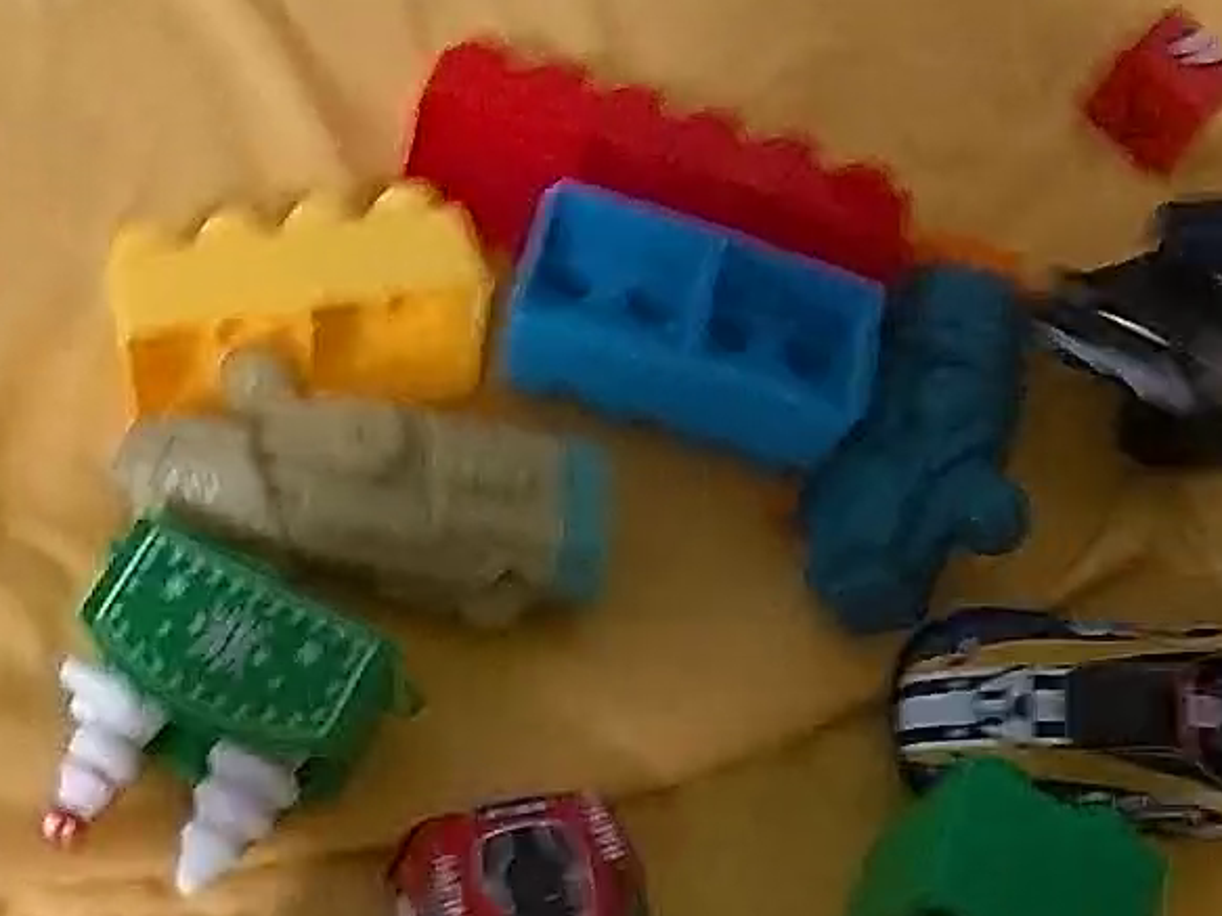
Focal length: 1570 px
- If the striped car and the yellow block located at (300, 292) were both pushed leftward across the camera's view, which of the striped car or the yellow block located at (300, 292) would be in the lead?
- The yellow block
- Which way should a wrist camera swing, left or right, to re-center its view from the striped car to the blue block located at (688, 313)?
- Left
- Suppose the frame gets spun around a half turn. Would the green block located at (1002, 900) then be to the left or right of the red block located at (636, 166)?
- Left
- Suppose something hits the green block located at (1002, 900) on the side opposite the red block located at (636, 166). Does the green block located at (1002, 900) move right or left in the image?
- Left
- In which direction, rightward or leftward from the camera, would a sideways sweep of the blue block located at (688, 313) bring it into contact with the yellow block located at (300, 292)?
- Leftward
